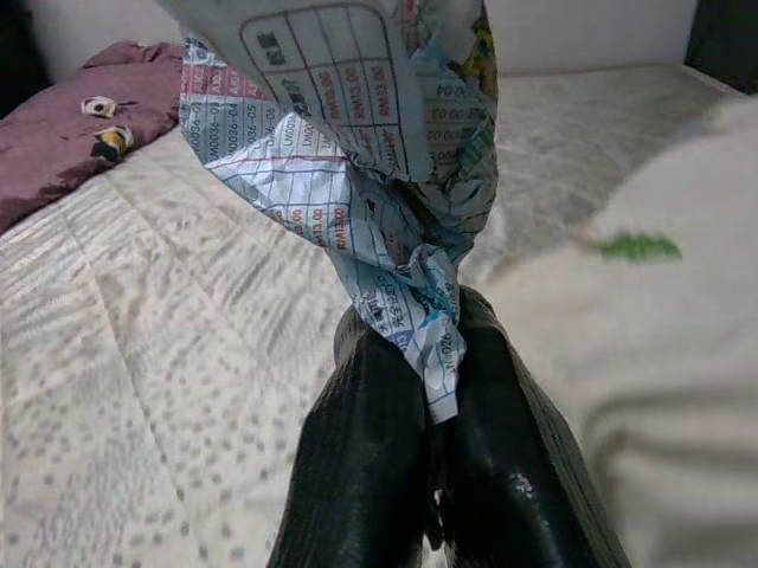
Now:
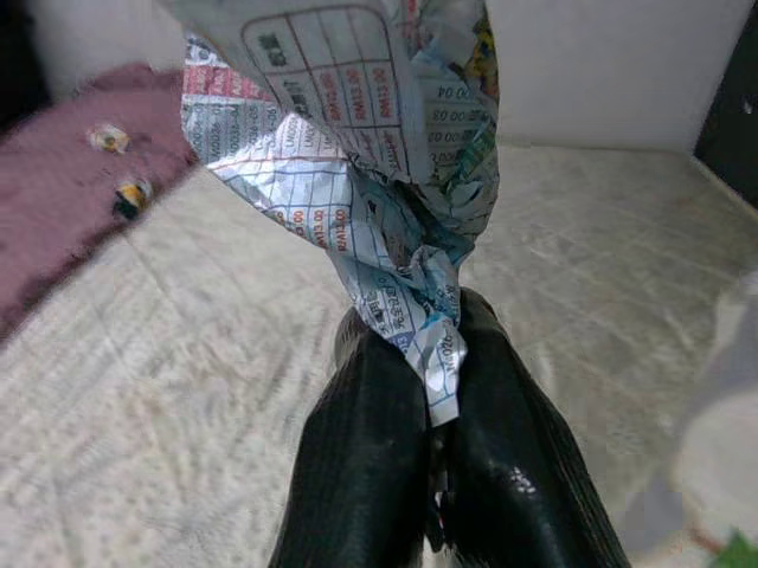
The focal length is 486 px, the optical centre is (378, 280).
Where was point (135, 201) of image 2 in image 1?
[114, 143]
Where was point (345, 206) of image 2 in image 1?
moved
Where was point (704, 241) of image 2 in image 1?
[684, 123]
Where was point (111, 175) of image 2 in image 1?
[97, 130]
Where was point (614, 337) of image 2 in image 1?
[576, 197]
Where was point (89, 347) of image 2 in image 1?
[53, 245]
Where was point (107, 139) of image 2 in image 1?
[96, 106]
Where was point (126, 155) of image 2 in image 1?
[113, 117]
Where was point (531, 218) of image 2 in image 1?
[503, 124]
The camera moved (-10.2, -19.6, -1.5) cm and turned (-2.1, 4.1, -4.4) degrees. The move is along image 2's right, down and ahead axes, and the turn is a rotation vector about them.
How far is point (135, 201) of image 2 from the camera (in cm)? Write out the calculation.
Same point in image 1: (114, 143)
Lens distortion: small
Corrected for the turn = (114, 143) rotated by (2.1, -4.1, 4.4) degrees = (76, 95)
Disparity in y = 95 - 201 = -106 px
Pixels from centre = 95 - 280 = -185 px
Depth = (focal length * move down - pixels from centre * move ahead) / disparity = (486 * (-19.6) - (-185) * (-1.5)) / (-106) = (-9525.6 - 277.5) / (-106) = -9803.1 / (-106) = 92.5 cm
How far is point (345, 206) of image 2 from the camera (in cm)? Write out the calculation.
Same point in image 1: it moved, so can't triangulate
Depth by eye ~ 6.8 cm
